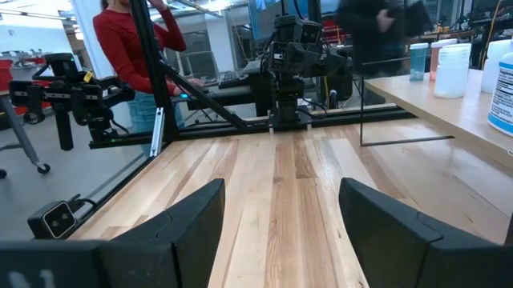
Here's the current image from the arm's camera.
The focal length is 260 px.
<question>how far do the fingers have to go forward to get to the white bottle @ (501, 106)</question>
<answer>Roughly 11.8 cm.</answer>
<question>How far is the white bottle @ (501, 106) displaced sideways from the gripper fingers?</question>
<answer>Roughly 19.1 cm to the right.</answer>
